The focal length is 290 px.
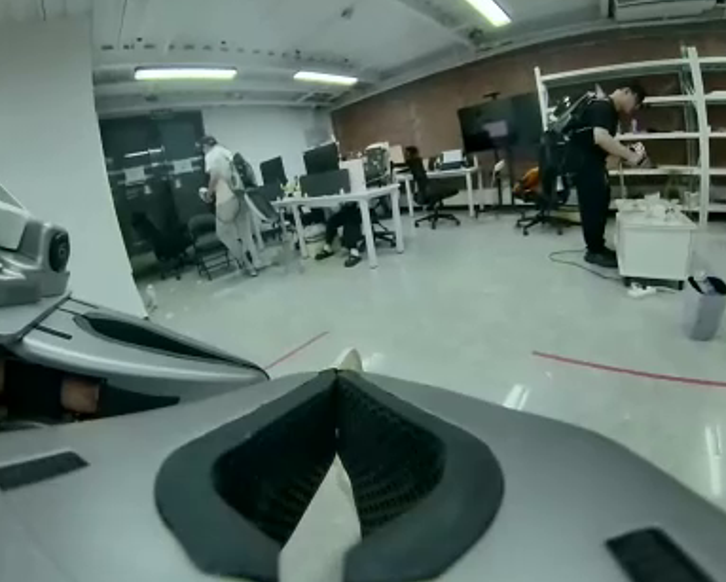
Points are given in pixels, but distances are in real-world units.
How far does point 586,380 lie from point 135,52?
455.8 cm

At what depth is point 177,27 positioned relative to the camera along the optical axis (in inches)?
69.83

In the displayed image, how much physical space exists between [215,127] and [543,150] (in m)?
5.231

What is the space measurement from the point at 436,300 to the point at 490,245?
129.8 cm

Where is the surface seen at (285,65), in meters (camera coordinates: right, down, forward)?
(-1.090, -3.195, 3.188)

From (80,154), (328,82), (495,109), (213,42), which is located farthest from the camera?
(328,82)

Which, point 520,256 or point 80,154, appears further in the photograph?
point 520,256

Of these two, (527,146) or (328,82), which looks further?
(328,82)

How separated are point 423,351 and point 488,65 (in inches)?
182.89

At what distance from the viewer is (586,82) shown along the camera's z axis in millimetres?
2649

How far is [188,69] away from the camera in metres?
2.102

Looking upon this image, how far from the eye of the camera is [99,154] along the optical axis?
1583mm

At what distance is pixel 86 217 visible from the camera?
1606 mm

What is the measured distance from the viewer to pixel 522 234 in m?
3.009

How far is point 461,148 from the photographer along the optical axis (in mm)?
4413

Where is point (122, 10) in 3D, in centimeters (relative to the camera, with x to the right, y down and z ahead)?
(-208.2, -232.2, 120.6)

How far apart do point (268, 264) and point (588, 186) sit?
3.409 m

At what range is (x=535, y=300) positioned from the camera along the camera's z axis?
173.7 centimetres

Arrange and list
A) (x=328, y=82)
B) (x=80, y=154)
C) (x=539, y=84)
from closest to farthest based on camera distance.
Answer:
(x=80, y=154), (x=539, y=84), (x=328, y=82)

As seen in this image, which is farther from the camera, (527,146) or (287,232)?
(287,232)

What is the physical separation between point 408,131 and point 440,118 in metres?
0.720

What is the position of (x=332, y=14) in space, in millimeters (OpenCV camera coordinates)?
(-294, -3093, 2288)

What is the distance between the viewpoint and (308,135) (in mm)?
5227
